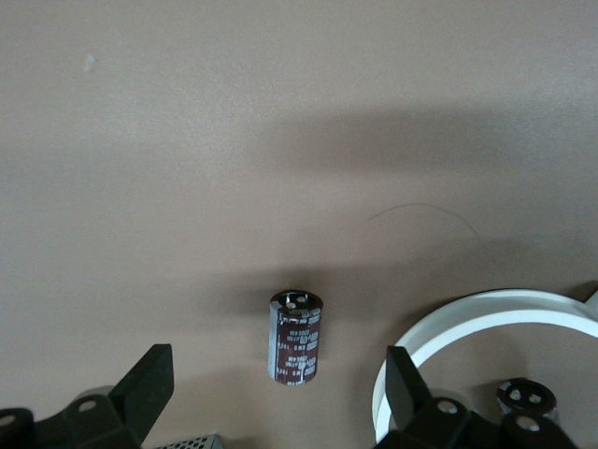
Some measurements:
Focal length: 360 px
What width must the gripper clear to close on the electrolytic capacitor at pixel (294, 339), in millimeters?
28
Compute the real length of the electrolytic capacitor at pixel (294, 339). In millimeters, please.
53
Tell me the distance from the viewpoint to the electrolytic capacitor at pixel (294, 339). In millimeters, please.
197
